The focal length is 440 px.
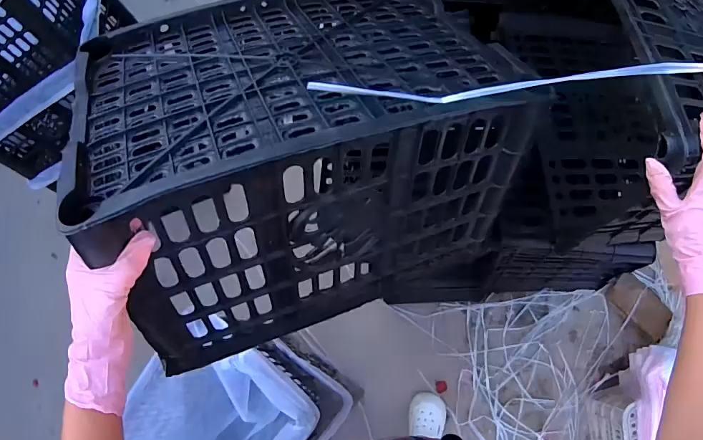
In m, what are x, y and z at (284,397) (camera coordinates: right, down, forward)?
(-0.125, 0.316, 0.742)

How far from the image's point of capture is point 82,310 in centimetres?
31.5

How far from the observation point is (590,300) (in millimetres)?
1183

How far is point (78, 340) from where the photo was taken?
1.022 feet

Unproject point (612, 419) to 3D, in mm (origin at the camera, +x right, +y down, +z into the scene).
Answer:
(684, 520, 923)

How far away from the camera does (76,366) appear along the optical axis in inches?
11.94

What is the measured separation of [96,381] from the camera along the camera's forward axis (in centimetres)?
30.0

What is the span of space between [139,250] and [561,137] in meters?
0.64

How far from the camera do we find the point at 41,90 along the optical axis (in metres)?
0.82

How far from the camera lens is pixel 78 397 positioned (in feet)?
0.97

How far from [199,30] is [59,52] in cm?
52.5

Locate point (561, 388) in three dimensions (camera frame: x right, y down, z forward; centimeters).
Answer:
(61.9, 49.4, 112.6)

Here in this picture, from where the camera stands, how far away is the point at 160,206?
0.33 metres

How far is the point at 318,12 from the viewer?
0.53 m

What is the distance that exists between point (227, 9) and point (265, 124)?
24.6 cm
